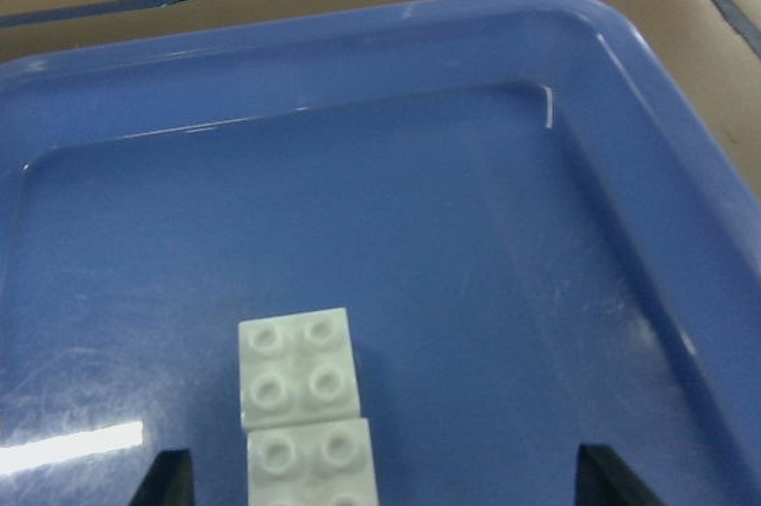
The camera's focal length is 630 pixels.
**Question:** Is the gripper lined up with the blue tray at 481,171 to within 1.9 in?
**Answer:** no

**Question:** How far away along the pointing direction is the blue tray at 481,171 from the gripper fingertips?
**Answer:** 8.9 cm

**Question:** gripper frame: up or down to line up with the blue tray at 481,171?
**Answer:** up

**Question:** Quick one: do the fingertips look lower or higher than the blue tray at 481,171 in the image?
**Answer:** lower

